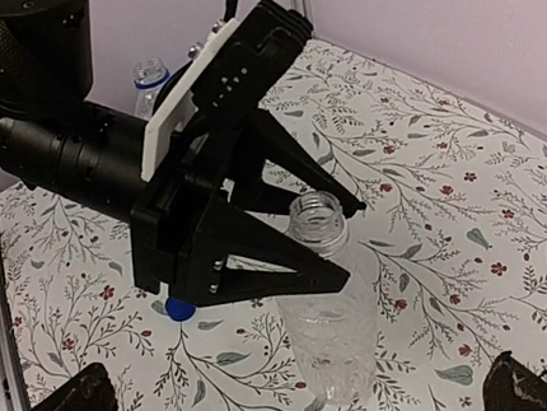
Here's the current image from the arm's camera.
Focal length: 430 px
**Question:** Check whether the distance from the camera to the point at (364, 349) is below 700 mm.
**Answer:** Yes.

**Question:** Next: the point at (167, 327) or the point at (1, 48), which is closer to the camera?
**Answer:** The point at (1, 48).

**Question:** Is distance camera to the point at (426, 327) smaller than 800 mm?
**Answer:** Yes.

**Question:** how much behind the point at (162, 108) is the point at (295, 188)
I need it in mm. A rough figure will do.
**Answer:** ~373 mm.

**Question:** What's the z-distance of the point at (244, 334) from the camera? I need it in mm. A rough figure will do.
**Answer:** ~407 mm.

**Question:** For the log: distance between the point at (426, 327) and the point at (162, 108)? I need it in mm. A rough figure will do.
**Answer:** ~316 mm.

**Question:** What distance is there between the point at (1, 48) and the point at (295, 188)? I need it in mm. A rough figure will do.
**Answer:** ~418 mm.

